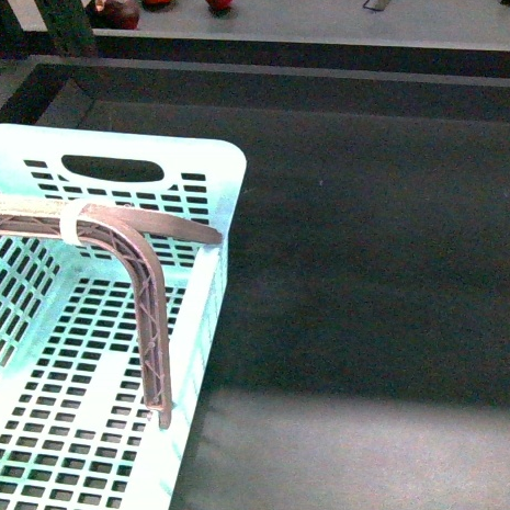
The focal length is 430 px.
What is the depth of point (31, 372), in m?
0.49
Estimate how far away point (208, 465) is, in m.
0.43
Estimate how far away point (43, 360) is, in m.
0.49
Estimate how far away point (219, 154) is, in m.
0.43
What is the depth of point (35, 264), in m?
0.52
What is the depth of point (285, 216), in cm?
67.9
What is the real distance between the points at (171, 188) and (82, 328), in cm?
21.7
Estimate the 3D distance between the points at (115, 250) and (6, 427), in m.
0.36
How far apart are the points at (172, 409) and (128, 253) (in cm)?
10.7
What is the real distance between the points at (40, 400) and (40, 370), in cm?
3.8
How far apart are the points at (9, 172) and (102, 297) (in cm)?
17.2
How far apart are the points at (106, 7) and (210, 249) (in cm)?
85.5
